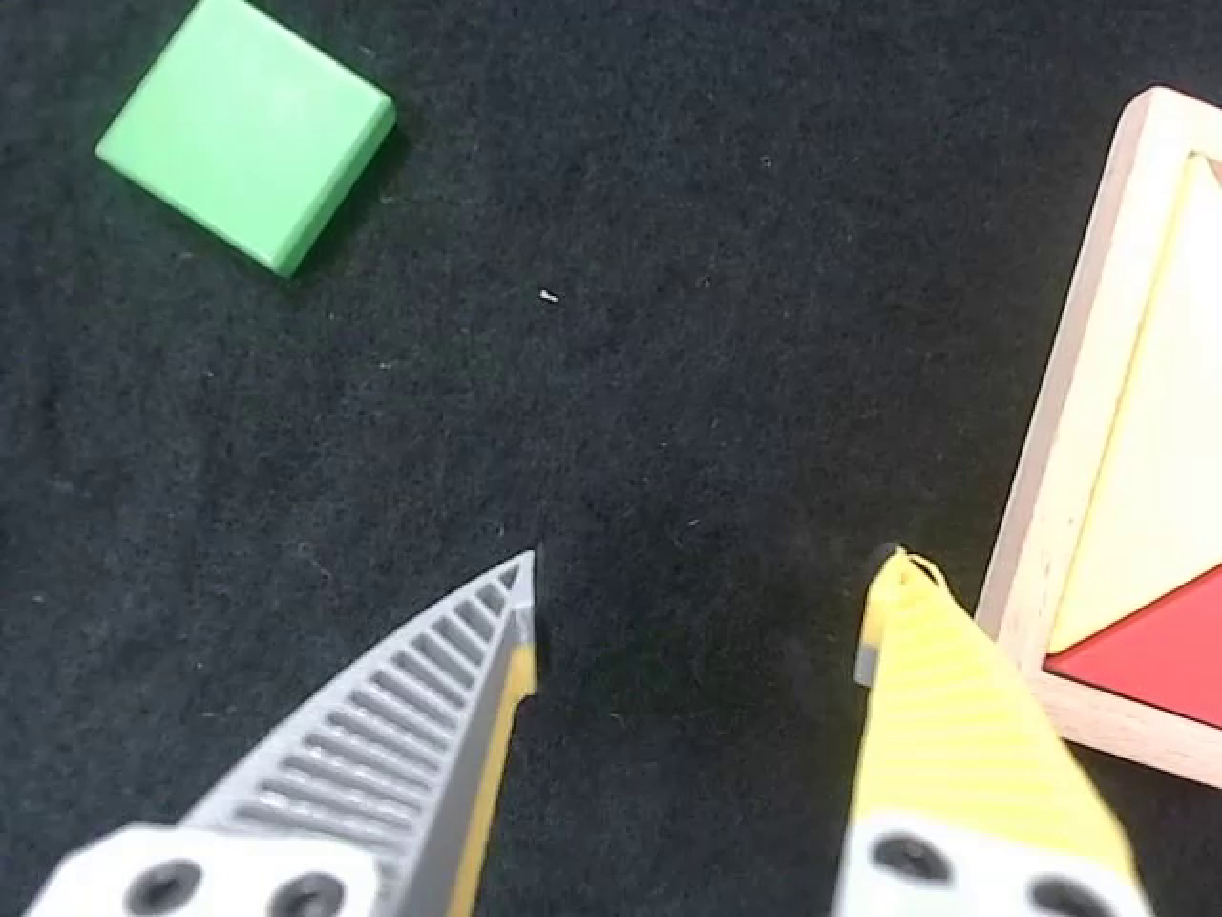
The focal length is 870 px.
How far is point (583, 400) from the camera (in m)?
0.16
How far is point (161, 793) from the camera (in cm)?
14.7
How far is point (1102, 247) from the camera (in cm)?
16.2
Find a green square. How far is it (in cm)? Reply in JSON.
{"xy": [245, 128], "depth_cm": 14.8}
